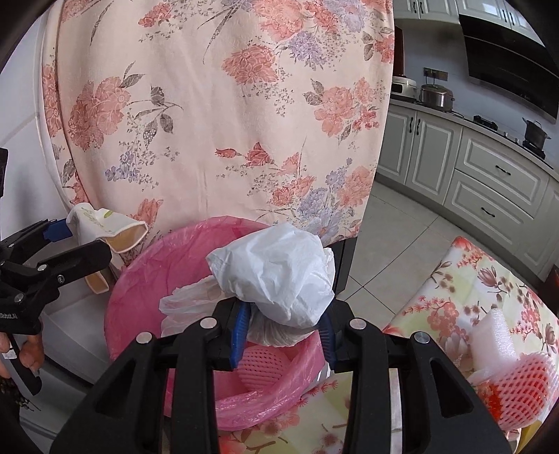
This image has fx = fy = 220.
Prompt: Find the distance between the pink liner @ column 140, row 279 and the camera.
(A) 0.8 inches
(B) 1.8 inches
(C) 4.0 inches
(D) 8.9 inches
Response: D

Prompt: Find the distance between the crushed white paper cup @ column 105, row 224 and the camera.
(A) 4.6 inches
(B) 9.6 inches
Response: A

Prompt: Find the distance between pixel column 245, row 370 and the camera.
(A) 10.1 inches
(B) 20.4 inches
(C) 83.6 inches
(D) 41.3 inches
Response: A

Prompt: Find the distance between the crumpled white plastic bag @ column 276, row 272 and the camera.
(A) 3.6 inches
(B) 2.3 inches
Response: A

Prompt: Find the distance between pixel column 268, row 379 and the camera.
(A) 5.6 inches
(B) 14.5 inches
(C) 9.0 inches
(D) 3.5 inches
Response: C

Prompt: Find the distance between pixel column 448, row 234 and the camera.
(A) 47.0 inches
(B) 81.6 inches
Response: A

